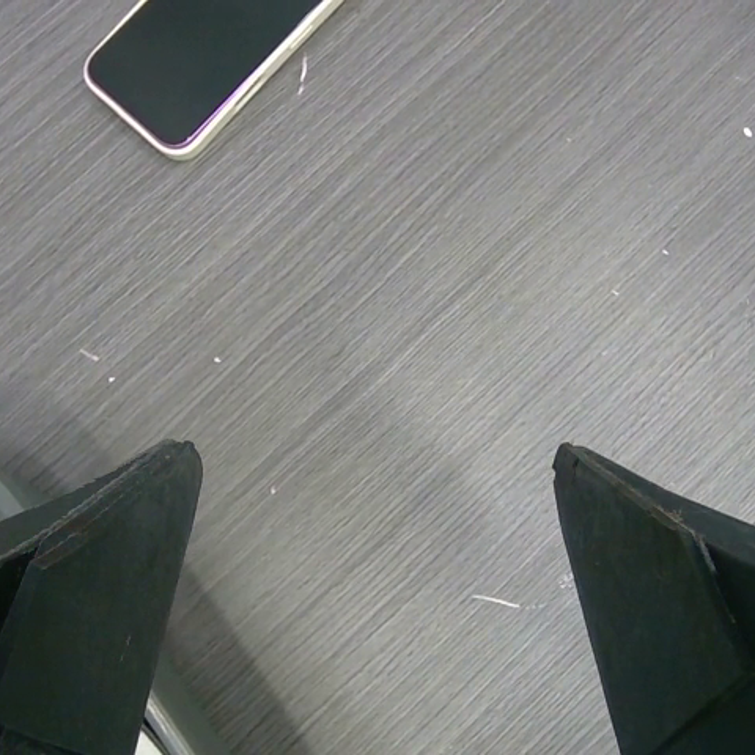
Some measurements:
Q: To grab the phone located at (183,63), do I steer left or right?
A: left
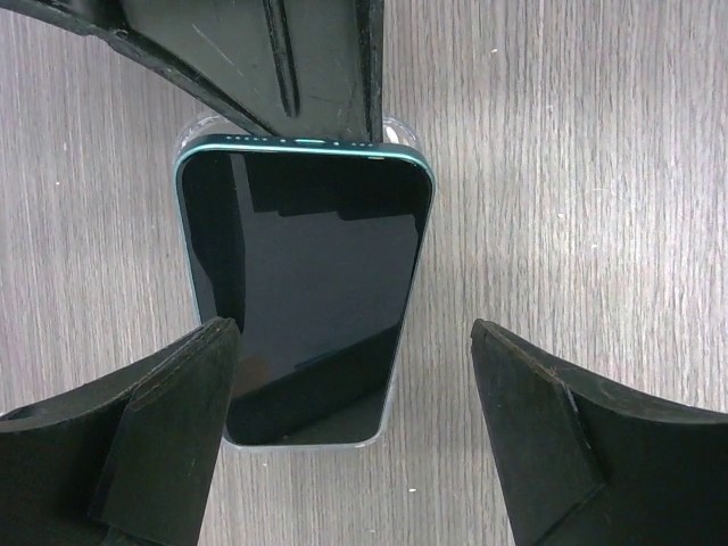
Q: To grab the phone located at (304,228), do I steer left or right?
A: left
